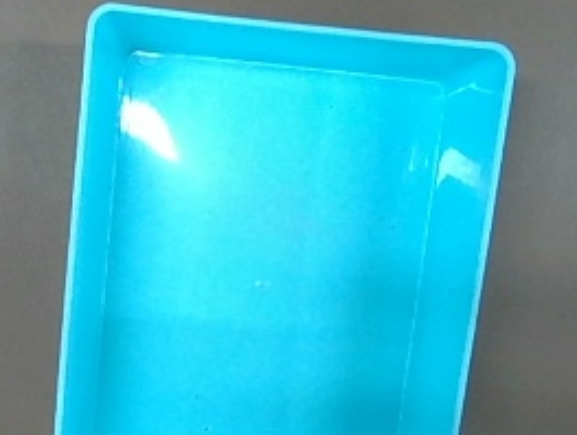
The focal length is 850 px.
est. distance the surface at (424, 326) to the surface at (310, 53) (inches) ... 7.7
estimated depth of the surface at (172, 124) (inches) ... 23.2
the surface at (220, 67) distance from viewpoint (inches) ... 23.3
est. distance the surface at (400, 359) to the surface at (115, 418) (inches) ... 8.2
